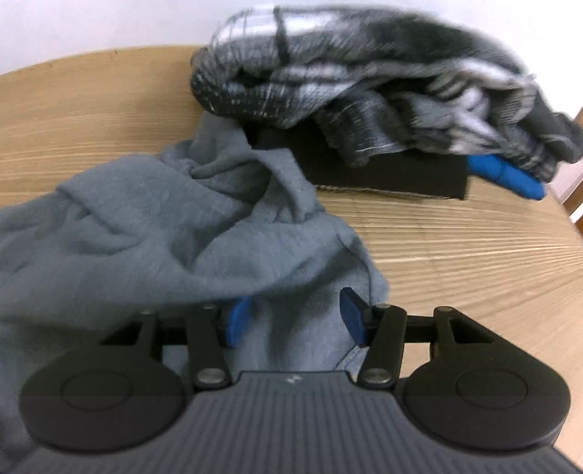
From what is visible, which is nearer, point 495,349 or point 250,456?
point 250,456

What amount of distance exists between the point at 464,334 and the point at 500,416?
0.141 ft

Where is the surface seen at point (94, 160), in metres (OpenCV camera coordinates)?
(-0.195, -0.078, 0.222)

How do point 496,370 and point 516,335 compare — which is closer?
point 496,370

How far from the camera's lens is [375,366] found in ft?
0.20

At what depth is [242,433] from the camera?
41 millimetres

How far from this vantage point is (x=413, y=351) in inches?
6.60

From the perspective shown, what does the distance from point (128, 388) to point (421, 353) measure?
0.591ft

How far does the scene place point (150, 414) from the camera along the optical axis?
1.71 inches

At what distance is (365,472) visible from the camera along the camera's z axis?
0.03 metres

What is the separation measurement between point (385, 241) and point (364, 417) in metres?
0.20

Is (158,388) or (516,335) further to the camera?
(516,335)

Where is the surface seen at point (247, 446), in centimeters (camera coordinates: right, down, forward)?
(-0.8, 3.6, 3.9)

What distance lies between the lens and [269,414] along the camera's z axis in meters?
0.05

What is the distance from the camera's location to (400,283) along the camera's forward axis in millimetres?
203

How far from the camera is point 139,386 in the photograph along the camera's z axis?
5.0cm

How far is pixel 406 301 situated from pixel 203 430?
18.5cm

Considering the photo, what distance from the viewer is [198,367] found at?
62mm

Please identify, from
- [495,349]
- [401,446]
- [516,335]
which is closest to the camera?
[401,446]

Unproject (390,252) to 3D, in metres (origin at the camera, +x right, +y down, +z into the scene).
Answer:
(0.081, 0.012, 0.220)

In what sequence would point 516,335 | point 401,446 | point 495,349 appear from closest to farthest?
point 401,446
point 495,349
point 516,335

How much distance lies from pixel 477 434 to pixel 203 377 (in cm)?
6.1

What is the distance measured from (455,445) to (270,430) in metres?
0.04
